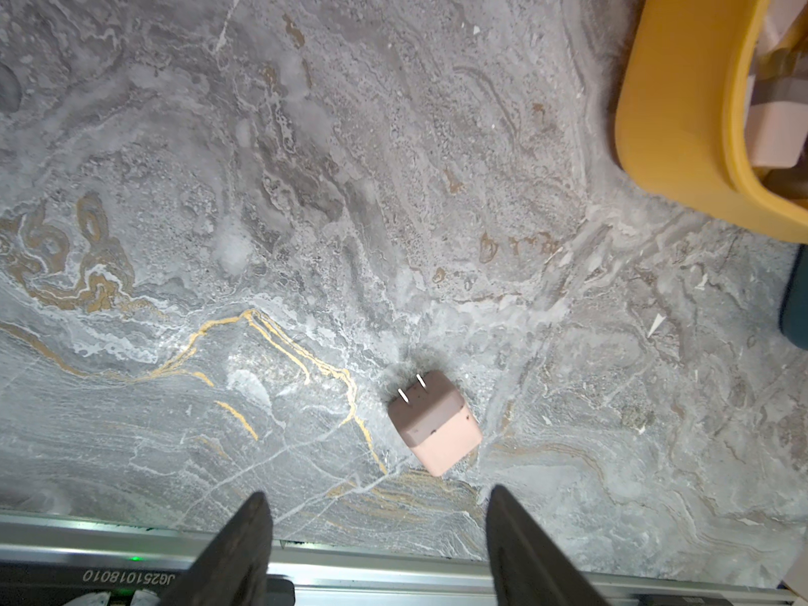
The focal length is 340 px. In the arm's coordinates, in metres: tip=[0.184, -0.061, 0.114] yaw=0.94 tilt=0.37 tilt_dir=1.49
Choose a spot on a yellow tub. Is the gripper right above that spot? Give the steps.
Yellow tub: pixel (682, 152)
Where the gripper would land: (321, 357)
Gap right in the image ≈ 0.162 m
Gap up in the image ≈ 0.097 m
Image right, in the arm's axes = (cos(yaw), sin(yaw)) = (cos(0.94), sin(0.94)) = (0.590, 0.808)
Image up, in the arm's axes = (-sin(yaw), cos(yaw)) = (-0.808, 0.590)
Move = gap right · image right + gap up · image up = 0.162 · (0.590, 0.808) + 0.097 · (-0.808, 0.590) = (0.017, 0.188) m
Target = tip + move = (0.184, -0.061) + (0.017, 0.188) = (0.201, 0.127) m
Length of the move = √(0.017² + 0.188²) = 0.189 m
Lined up (within 0.02 m)? 0.189 ≥ 0.02, so no
